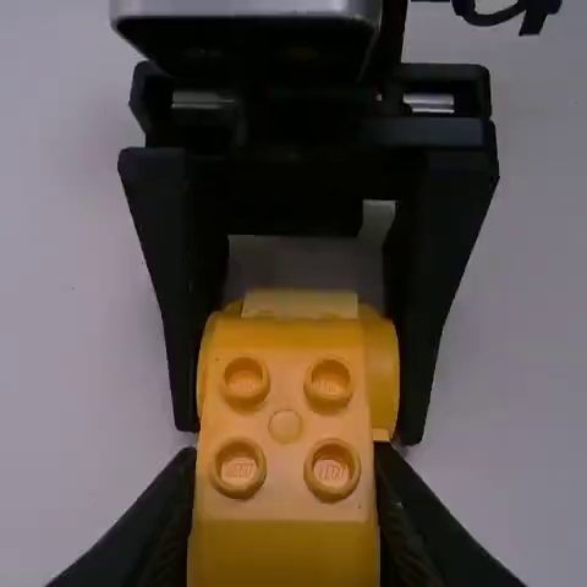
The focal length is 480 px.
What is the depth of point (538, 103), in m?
0.253
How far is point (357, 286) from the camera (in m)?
0.184
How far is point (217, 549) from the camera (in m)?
0.078
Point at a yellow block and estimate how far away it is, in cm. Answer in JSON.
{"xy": [300, 369], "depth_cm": 9.3}
